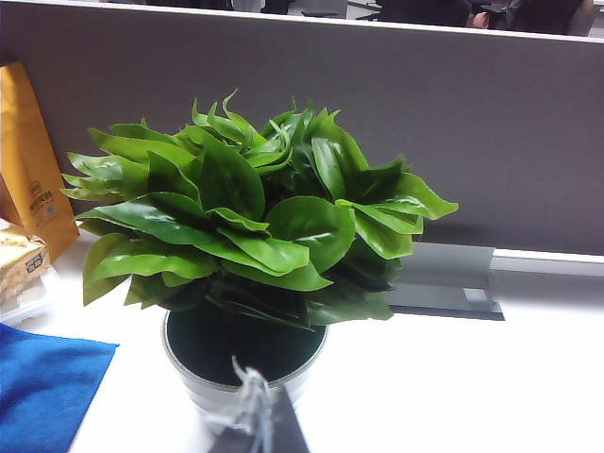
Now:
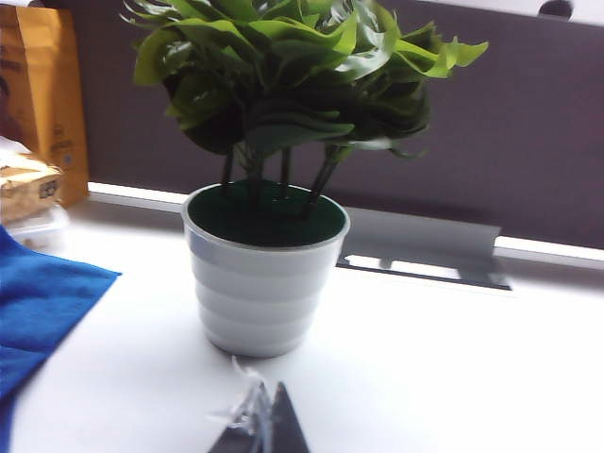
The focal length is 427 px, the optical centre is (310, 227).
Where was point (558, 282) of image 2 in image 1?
[552, 301]
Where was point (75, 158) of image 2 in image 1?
[56, 206]
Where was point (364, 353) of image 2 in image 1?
[355, 426]
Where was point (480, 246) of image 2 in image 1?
[477, 266]
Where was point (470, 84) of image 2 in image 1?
[462, 109]
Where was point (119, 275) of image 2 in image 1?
[116, 346]
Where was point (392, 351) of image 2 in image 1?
[381, 420]
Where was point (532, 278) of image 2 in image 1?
[526, 299]
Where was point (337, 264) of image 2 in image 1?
hidden
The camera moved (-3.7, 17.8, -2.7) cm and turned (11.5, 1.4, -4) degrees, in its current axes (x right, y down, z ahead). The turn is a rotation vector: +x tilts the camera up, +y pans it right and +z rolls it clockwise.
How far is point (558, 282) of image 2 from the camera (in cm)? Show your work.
Same point in image 1: (552, 301)
Lens distortion: small
With the camera's turn undone = (552, 301) rotated by (-11.5, -1.4, 4) degrees = (544, 410)
Parallax in y = 410 − 282 = 128 px
Pixels from centre = 410 − 227 = 183 px
Depth = (focal length × move down − pixels from centre × move ahead) ÷ parallax = (427 × 17.8 − 183 × (-2.7)) ÷ 128 = (7600.6 − (-494.1)) ÷ 128 = 8094.7 ÷ 128 = 63.2 cm
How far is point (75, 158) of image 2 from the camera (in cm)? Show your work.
Same point in image 1: (56, 206)
Lens distortion: small
With the camera's turn undone = (56, 206) rotated by (-11.5, -1.4, 4) degrees = (39, 274)
Parallax in y = 274 − 158 = 116 px
Pixels from centre = 274 − 227 = 47 px
Depth = (focal length × move down − pixels from centre × move ahead) ÷ parallax = (427 × 17.8 − 47 × (-2.7)) ÷ 116 = (7600.6 − (-126.9)) ÷ 116 = 7727.5 ÷ 116 = 66.6 cm
